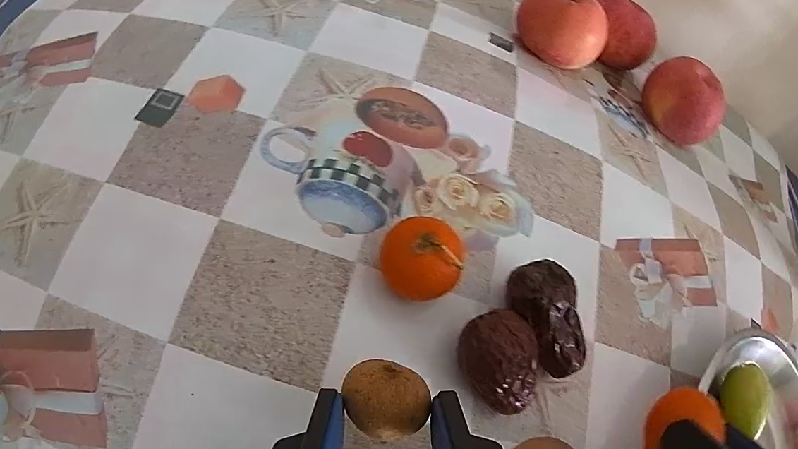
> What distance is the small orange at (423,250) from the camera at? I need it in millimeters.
173 millimeters, roughly.
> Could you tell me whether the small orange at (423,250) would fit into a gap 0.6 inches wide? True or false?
False.
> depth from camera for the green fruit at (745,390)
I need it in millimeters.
It's about 197 millimeters away.
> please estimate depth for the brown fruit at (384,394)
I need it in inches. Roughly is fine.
Looks like 5 inches.
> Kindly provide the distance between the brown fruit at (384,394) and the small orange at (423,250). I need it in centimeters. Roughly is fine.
That's roughly 7 centimeters.
